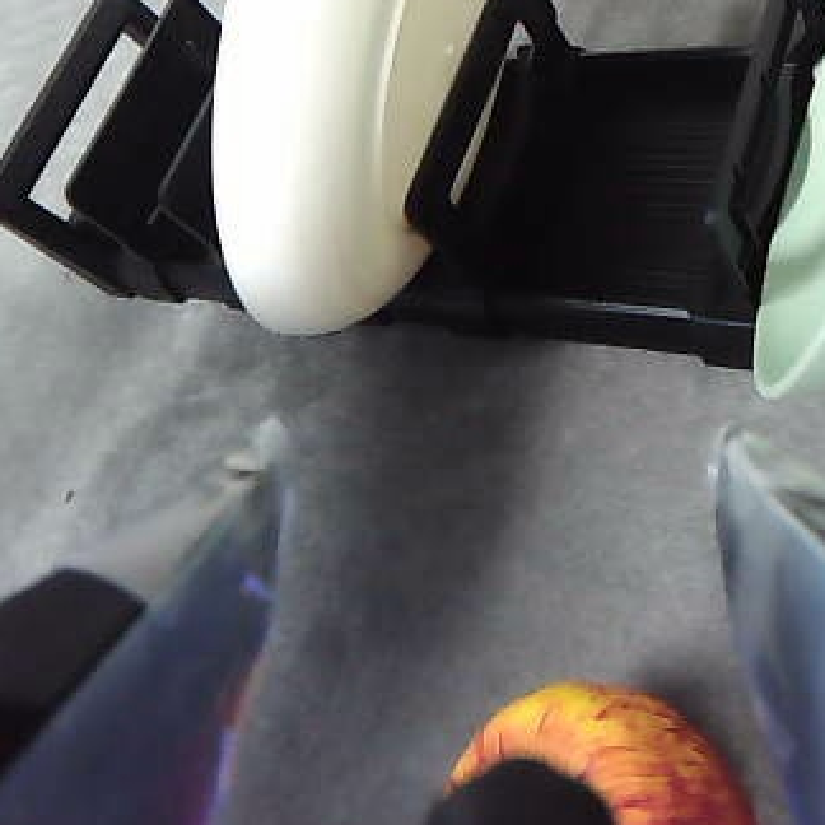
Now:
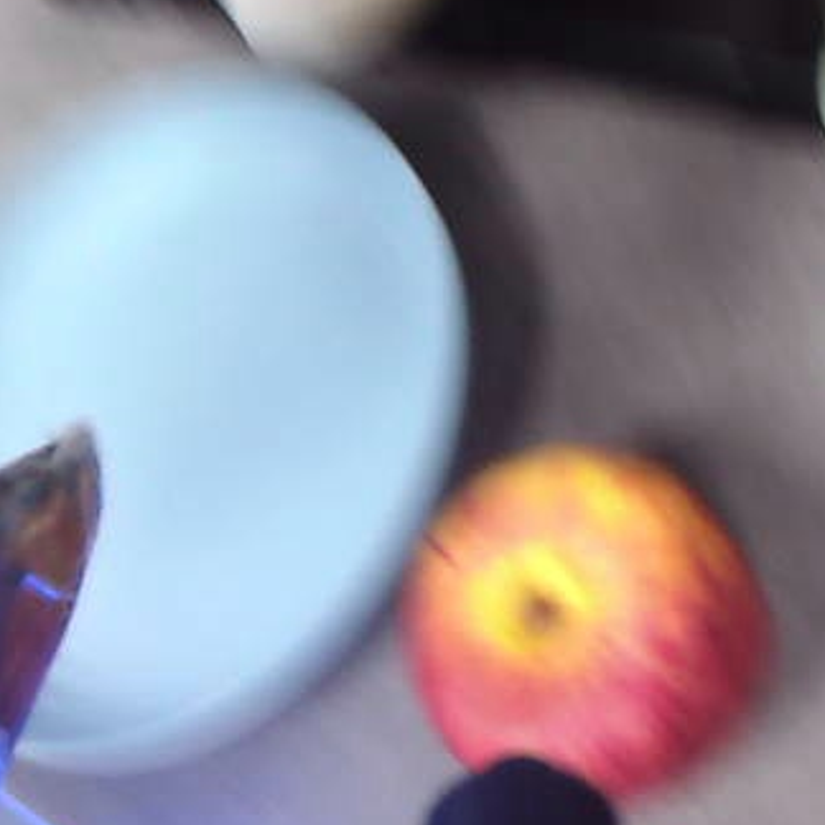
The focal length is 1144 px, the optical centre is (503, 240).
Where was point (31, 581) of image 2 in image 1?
on the gripper
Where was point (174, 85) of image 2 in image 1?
[217, 366]
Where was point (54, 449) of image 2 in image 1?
moved
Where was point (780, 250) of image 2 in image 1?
hidden
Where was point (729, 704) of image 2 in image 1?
out of view
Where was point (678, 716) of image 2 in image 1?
out of view
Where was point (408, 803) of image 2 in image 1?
out of view
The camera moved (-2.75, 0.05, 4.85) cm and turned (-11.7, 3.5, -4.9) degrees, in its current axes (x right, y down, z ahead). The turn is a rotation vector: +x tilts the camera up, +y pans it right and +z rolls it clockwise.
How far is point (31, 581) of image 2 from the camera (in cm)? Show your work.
In image 1: it moves with the camera, so can't triangulate
Depth ≈ 9.4 cm
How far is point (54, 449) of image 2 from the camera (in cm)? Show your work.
In image 1: it moved, so can't triangulate
Depth ≈ 10.7 cm
